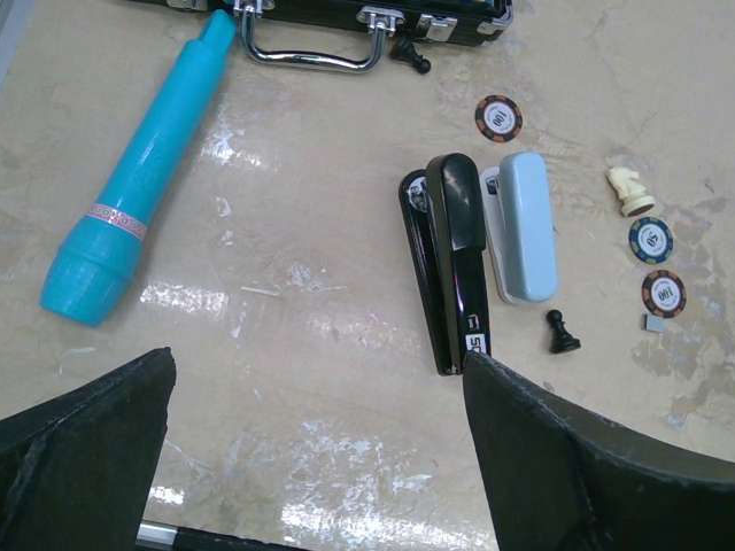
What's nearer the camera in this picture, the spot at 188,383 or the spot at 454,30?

The spot at 188,383

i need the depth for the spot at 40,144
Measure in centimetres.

About 32.4 centimeters

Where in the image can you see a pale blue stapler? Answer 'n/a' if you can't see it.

523,224

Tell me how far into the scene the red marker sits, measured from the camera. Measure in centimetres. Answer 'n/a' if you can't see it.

n/a

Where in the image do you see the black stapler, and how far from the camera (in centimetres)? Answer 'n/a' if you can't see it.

456,258, 31.7 centimeters

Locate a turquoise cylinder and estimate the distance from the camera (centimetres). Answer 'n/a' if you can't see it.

144,172, 30.3 centimeters

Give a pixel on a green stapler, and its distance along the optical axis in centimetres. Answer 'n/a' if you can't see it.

n/a

